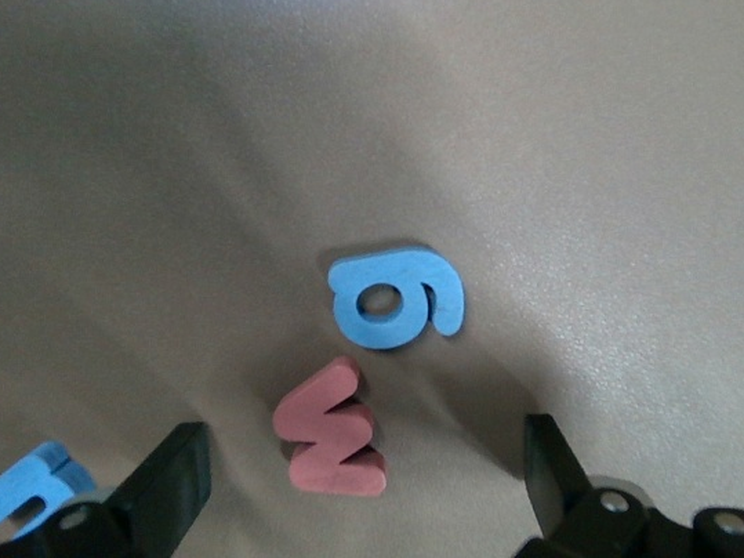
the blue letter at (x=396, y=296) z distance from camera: 14.1 cm.
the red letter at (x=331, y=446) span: 3.2 cm.
